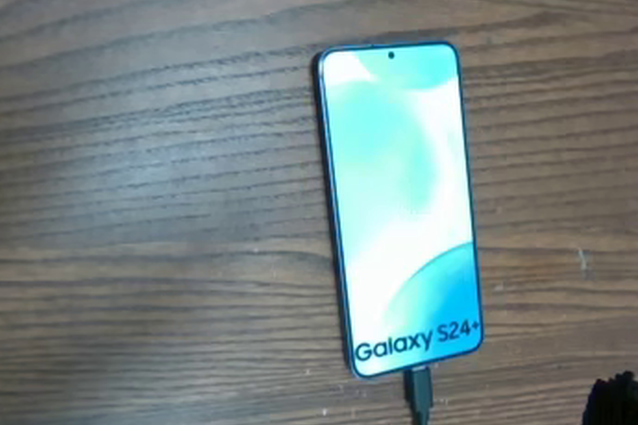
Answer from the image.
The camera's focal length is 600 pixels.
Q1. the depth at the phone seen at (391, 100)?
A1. 282 millimetres

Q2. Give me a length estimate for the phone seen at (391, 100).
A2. 155 millimetres

